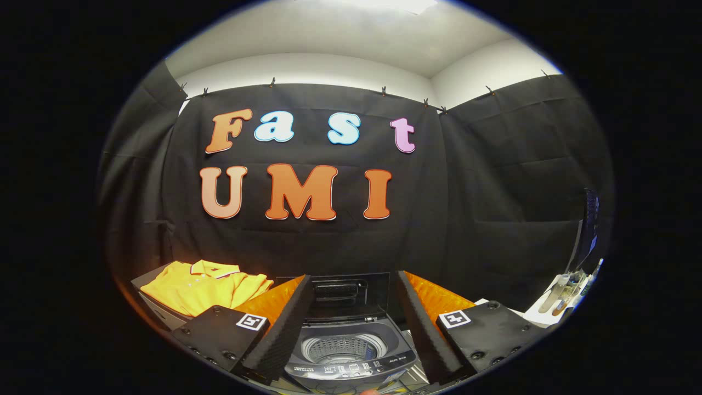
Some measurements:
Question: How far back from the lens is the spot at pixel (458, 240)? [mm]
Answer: I'd estimate 1128 millimetres.

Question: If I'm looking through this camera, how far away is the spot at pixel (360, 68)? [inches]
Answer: Its depth is about 49.3 inches.

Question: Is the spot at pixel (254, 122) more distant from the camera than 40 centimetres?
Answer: Yes

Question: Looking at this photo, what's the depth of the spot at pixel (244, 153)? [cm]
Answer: Somewhere near 88.0 centimetres.

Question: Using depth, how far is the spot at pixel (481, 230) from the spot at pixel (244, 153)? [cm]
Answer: It comes to 162.6 centimetres.

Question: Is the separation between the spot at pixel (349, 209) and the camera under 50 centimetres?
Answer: No

